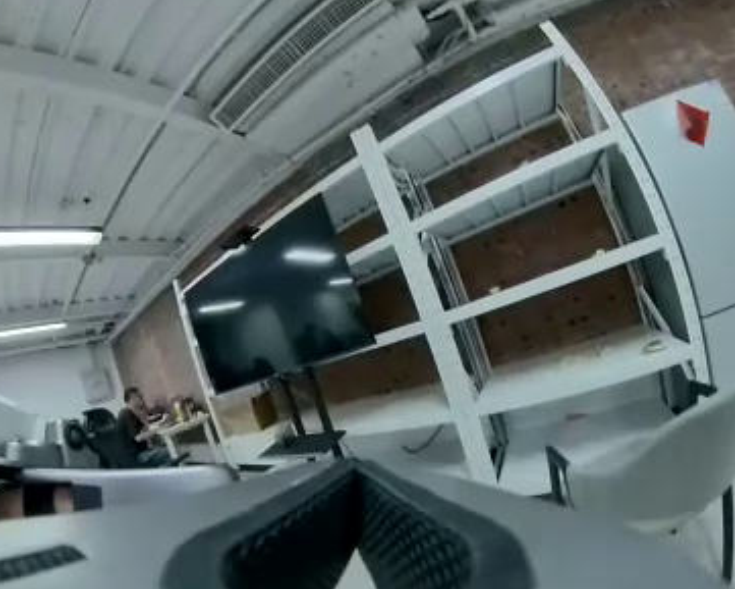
What is the distance between the point at column 304, row 308 and the point at column 349, row 357, measured point to point, in m? Format: JSON
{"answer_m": 1.02}
What is the distance between the point at column 558, row 345 and the point at column 479, row 477, measured point to point, in m? Format: JSON
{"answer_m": 0.89}
What is the distance between the point at column 288, row 449 and the point at column 174, row 373, measured point to point, in m? Format: JSON
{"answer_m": 3.13}
what depth is the point at column 479, row 477 at
(Unit: m) Format: JSON
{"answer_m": 1.21}
